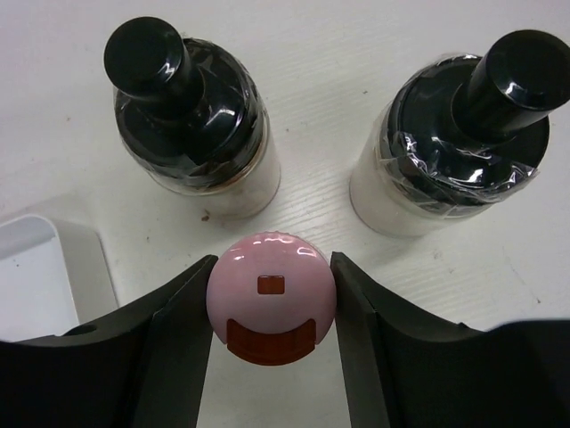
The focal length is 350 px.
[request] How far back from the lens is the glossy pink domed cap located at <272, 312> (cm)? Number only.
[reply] 11.7
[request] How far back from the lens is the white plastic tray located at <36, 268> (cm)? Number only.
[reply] 23.8
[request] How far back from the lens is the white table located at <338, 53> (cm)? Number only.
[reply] 25.2
